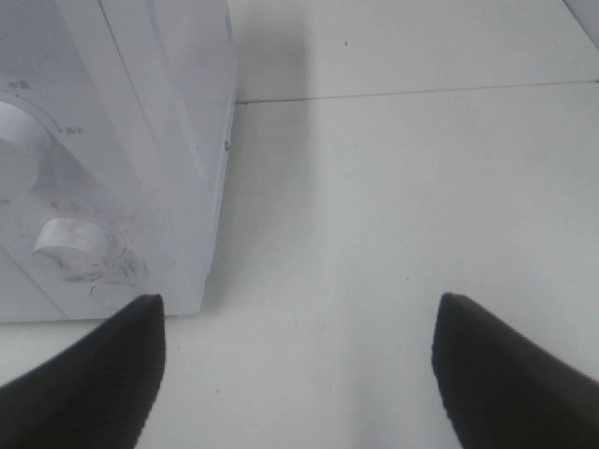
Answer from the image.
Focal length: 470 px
How far ahead along the tool axis is the knob at pixel column 25, row 140 from the TCP?
A. 8 centimeters
B. 13 centimeters
A
Looking at the image, does the knob at pixel column 25, row 140 sit to the right of the end effector?
A. No
B. Yes
A
Teleop check: in the wrist view, should I jog up or down to line up with the knob at pixel column 25, row 140, and how far?
A. up 3 centimeters
B. down 3 centimeters
A
